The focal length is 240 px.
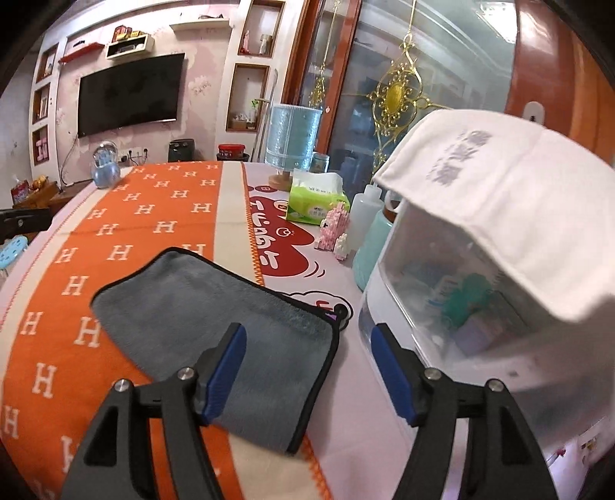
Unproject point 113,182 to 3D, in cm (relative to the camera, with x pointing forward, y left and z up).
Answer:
(53.7, 63.8, 26.6)

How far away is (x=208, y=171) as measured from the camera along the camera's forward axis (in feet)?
2.30

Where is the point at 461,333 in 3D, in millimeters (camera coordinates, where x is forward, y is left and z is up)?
(197, -158, -71)

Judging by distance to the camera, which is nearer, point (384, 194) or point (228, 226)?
point (384, 194)

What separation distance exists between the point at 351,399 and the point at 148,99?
232.0 centimetres

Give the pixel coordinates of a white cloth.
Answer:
[512,199]

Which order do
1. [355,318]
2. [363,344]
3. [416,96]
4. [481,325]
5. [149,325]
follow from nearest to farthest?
[481,325], [149,325], [363,344], [355,318], [416,96]

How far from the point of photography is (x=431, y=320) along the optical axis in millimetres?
189

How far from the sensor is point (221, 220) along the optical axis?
46.5 cm

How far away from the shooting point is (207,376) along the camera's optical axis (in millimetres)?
68

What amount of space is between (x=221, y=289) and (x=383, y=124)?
0.52 m

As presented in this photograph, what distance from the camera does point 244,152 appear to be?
1794 mm

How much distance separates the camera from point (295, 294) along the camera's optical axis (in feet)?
1.12

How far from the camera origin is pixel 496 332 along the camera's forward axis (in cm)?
16.7

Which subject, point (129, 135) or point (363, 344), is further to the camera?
point (129, 135)

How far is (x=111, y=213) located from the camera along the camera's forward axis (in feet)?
1.36

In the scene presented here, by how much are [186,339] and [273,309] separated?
11.8 centimetres

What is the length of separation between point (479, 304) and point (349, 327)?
0.566 ft
